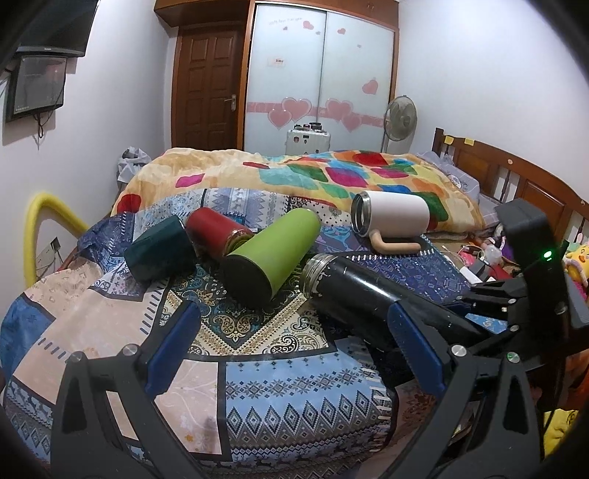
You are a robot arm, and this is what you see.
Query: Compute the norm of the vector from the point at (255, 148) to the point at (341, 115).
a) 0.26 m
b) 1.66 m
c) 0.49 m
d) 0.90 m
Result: d)
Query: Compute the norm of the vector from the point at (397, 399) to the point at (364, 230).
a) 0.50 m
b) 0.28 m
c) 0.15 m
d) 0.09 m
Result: b)
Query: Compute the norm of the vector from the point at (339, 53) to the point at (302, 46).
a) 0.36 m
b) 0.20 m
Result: a)
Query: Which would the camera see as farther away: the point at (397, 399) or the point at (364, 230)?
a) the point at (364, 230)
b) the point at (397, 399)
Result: a)
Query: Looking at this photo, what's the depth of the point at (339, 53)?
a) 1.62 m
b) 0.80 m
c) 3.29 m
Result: a)
